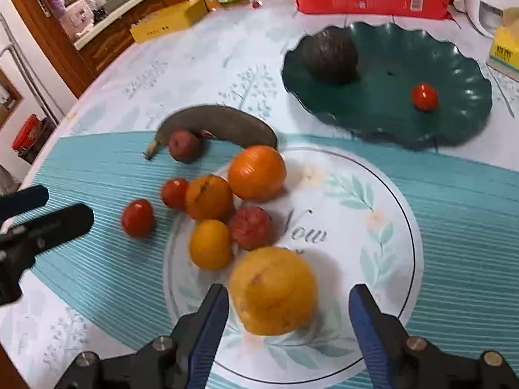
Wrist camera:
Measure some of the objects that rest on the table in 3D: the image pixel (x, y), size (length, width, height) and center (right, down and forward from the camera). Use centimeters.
1. orange fruit: [273, 291]; [4.6, 4.6, 5.1]; [1.1, 6.0, 15.5] cm
2. orange fruit: [210, 247]; [3.1, 2.9, 2.7]; [-3.4, 3.9, 19.8] cm
3. orange fruit: [258, 173]; [4.2, 3.2, 4.0]; [0.1, -0.9, 21.0] cm

